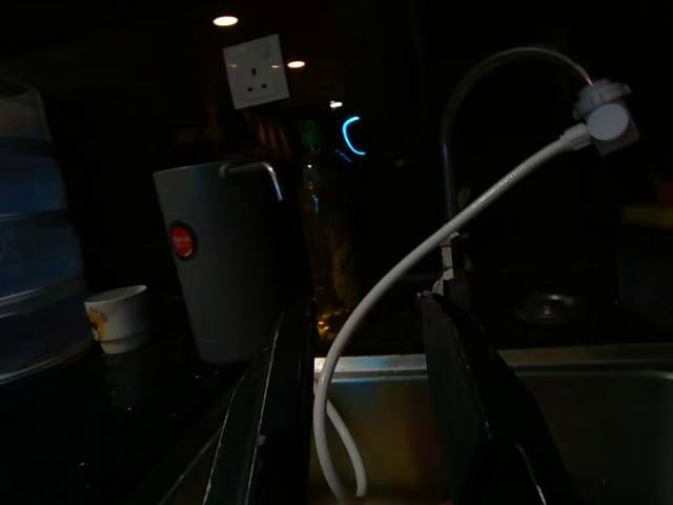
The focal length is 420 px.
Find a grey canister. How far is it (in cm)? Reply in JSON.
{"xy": [218, 205], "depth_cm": 48.3}
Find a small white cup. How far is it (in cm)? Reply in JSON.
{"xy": [116, 310], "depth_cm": 60.0}
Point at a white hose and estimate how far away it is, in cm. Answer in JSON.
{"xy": [575, 137], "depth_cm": 36.1}
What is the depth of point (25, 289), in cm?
55.9
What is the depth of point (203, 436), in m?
0.42
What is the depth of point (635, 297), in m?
0.48
